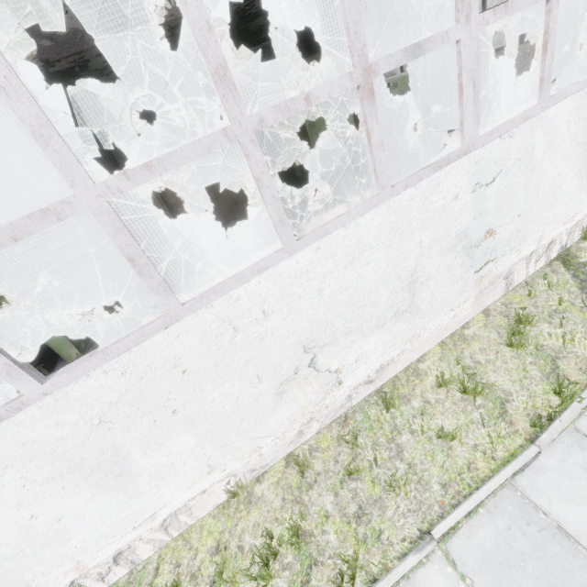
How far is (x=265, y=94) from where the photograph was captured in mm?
18688

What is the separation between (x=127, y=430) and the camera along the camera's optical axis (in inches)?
118

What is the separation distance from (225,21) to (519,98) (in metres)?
11.2

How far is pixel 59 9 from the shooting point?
601 cm

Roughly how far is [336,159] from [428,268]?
877 cm

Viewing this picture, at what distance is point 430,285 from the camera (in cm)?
422

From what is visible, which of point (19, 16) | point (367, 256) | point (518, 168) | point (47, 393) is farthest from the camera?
point (19, 16)

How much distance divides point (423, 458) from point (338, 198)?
9804 mm

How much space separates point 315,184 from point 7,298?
34.7ft

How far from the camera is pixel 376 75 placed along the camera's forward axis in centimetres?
277

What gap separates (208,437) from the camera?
11.5 ft

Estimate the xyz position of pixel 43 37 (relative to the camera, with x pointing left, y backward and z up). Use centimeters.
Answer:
(575, -675, 590)

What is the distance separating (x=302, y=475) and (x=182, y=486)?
151 centimetres

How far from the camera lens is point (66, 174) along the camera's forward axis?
6.82 ft

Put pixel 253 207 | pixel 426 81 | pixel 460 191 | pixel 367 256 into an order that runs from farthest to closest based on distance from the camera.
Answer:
pixel 426 81, pixel 253 207, pixel 460 191, pixel 367 256

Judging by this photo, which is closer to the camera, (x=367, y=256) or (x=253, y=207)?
(x=367, y=256)

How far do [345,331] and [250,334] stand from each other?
1.30 meters

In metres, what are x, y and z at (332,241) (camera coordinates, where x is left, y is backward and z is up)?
(-0.43, -3.21, 0.57)

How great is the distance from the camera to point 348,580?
298 centimetres

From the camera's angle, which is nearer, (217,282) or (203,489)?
(217,282)

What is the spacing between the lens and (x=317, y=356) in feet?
12.4

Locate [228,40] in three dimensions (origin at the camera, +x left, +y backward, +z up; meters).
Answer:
(3.04, -13.81, 11.89)

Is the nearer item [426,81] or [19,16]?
[19,16]
